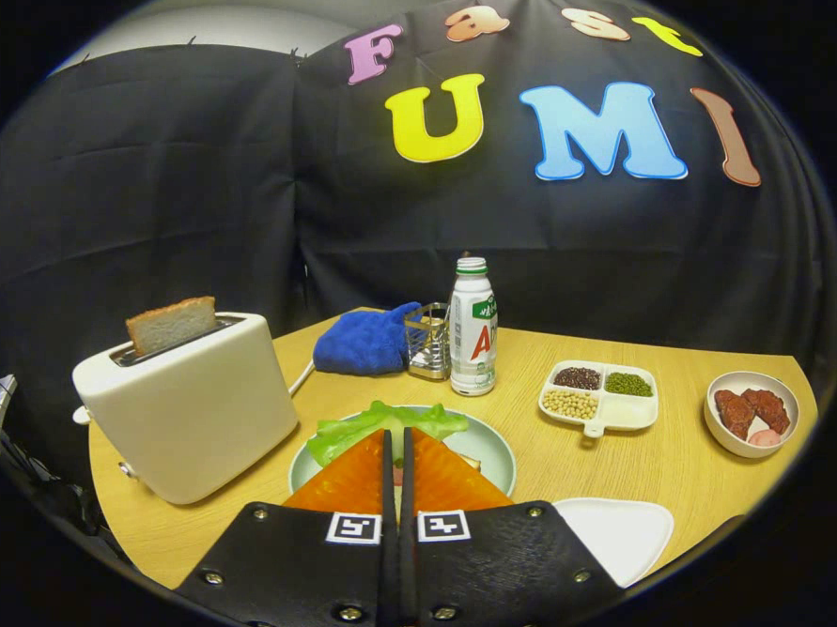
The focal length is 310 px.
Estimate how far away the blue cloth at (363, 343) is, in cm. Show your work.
Actual size ≈ 16.0 cm
Endpoints: (313, 351), (406, 337)
Size in pixels = sqrt((406 - 313)^2 + (351 - 337)^2) = 94 px
Depth = focal length * actual size / size in pixels = 310 * 16.0 / 94 = 52.8 cm
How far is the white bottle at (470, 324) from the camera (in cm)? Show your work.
Actual size ≈ 6.3 cm
Endpoints: (448, 324), (497, 324)
Size in pixels = 497 - 448 = 49 px
Depth = focal length * actual size / size in pixels = 310 * 6.3 / 49 = 39.9 cm
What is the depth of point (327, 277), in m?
1.054
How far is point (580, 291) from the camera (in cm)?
59.2
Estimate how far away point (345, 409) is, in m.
0.394
